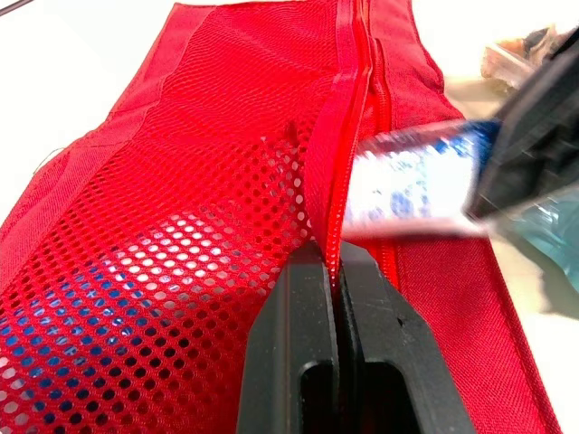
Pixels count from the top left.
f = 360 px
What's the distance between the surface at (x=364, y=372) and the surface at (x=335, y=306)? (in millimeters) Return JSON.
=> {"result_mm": 17}
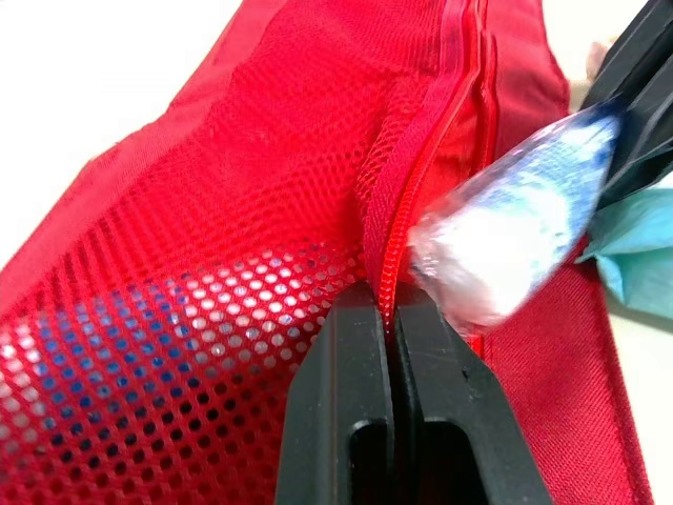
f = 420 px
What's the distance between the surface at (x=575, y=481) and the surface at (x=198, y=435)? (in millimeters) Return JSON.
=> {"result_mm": 85}
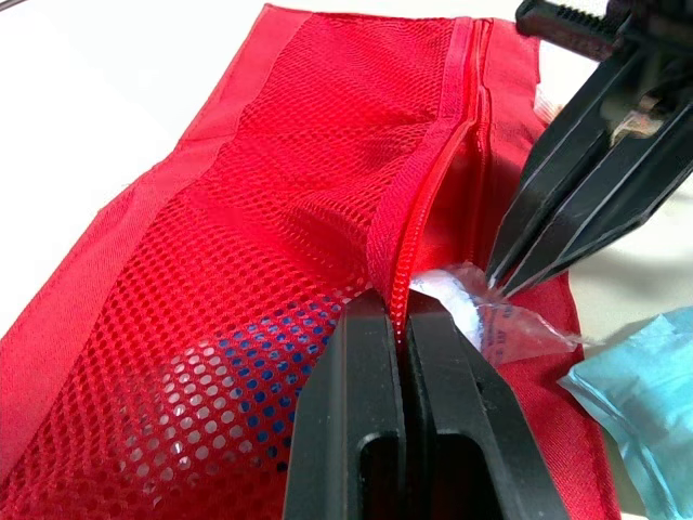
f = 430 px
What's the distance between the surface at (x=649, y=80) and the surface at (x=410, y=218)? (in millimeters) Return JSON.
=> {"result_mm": 78}
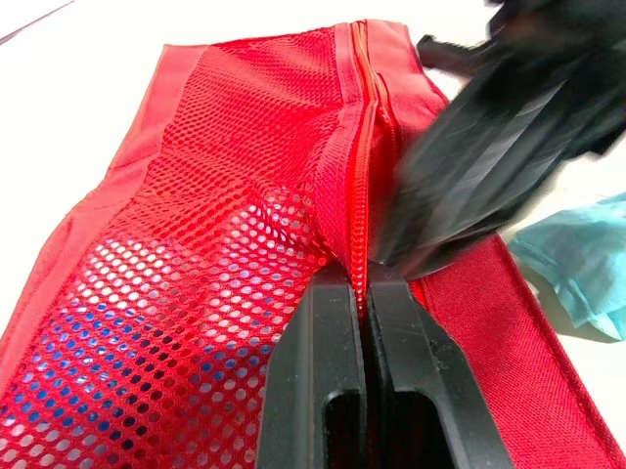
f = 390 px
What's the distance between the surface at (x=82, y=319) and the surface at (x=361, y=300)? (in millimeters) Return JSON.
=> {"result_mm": 79}
